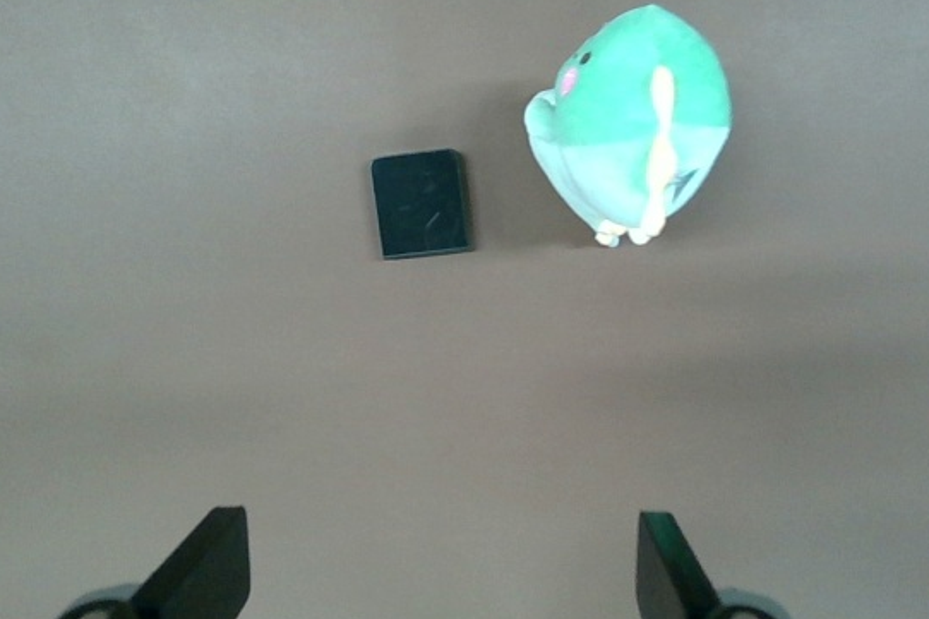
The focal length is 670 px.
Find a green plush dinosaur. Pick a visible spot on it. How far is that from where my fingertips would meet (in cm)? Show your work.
Where the fingertips would meet: pixel (449, 527), depth ≈ 16.4 cm
Green plush dinosaur: pixel (631, 120), depth ≈ 36.7 cm
Ahead = object depth - fingertip depth = 36.7 - 16.4 = 20.3 cm
Right of the fingertips ≈ 8.8 cm
Down from the fingertips ≈ -15.1 cm
Total distance = √(ahead² + right² + down²) = √(20.3² + 8.8² + (-15.1)²) = 26.8 cm
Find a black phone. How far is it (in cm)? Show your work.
Location: (420, 204)
Opposite edges: (416, 154), (429, 256)
Size in the image = √((429 - 416)² + (256 - 154)²) = 103 px
True size ≈ 8.3 cm
Distance from the camera = focal length · true size / size in the image = 670 · 8.3 / 103 = 54.0 cm
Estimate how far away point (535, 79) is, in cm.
53.1
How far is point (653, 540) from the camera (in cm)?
13.4
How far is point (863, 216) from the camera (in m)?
0.552
